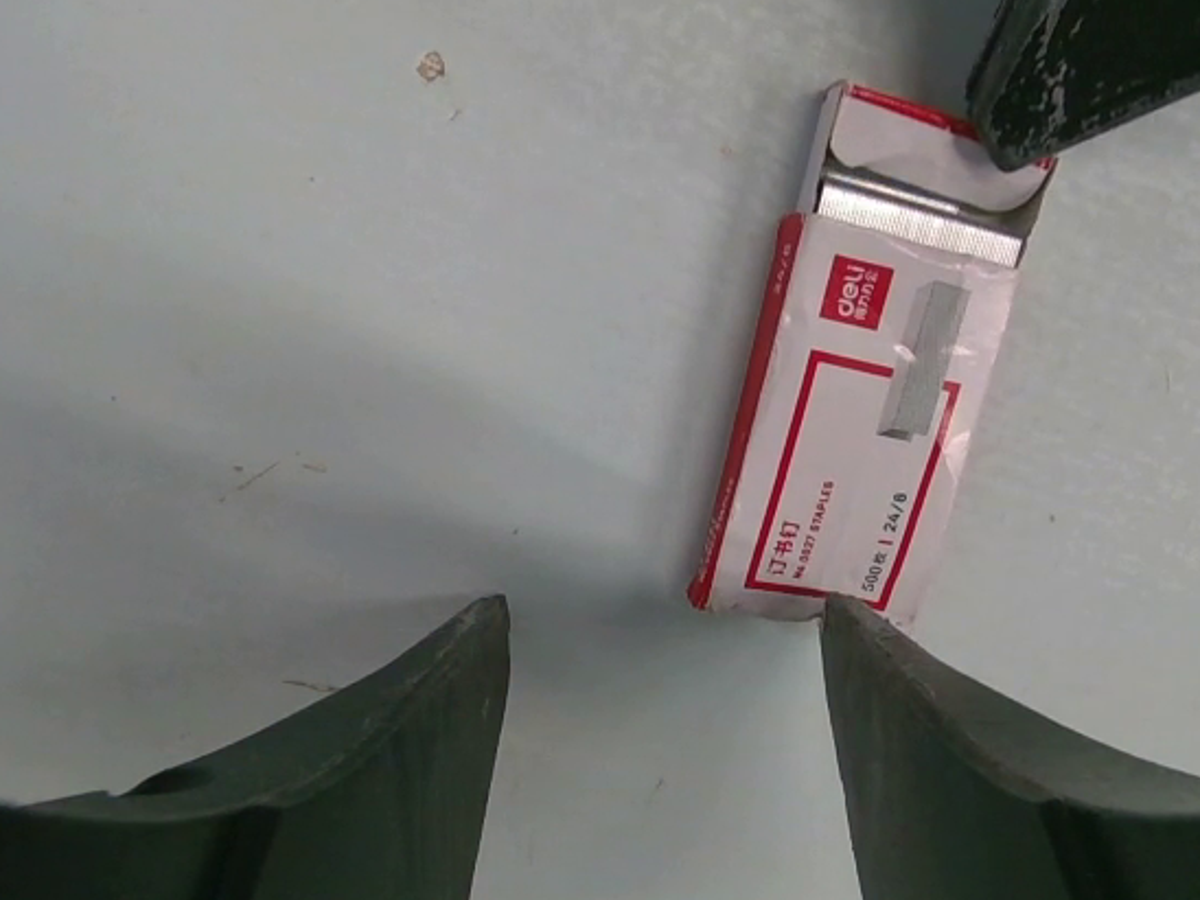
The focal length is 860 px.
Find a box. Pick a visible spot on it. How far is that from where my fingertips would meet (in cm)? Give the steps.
Where the fingertips would meet: pixel (660, 599), depth ≈ 14.9 cm
Box: pixel (894, 272), depth ≈ 13.8 cm
Forward = object depth - fingertip depth = 13.8 - 14.9 = -1.1 cm
Right of the fingertips ≈ 3.8 cm
Down from the fingertips ≈ -5.4 cm
Straight-line distance = sqrt(forward^2 + right^2 + down^2) = sqrt((-1.1)^2 + 3.8^2 + (-5.4)^2) = 6.7 cm
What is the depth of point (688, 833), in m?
0.17
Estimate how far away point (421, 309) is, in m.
0.14
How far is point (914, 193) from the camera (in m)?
0.14
